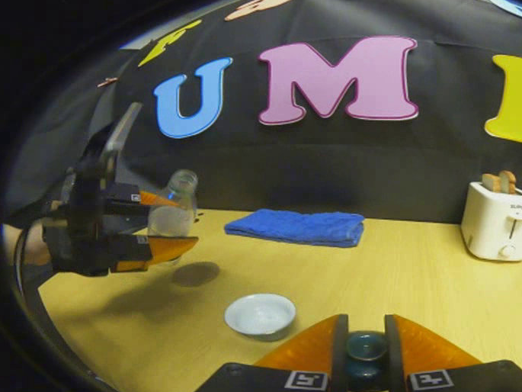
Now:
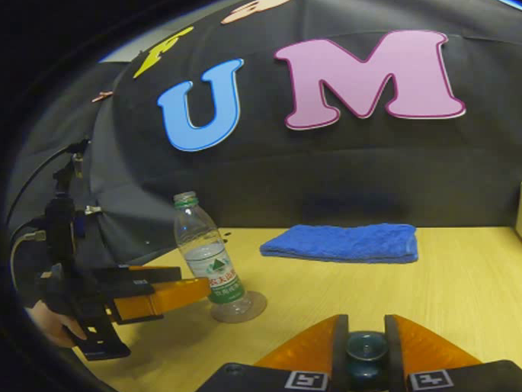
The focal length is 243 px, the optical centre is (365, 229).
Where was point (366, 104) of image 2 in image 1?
[329, 105]
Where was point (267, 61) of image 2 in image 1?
[252, 61]
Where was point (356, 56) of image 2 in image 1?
[327, 60]
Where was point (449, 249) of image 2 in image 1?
[391, 239]
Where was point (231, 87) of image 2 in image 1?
[218, 83]
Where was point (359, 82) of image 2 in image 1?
[325, 85]
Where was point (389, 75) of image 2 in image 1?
[353, 79]
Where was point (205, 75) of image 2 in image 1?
[198, 71]
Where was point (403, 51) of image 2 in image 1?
[370, 57]
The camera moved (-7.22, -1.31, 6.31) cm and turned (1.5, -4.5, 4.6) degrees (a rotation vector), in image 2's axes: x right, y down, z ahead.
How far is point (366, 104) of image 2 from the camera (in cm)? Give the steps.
In image 1: (329, 105)
Lens distortion: too large to triangulate
Estimated depth ≈ 45.1 cm
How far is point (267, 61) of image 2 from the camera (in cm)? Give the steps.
In image 1: (252, 61)
Lens distortion: too large to triangulate
Estimated depth ≈ 40.6 cm
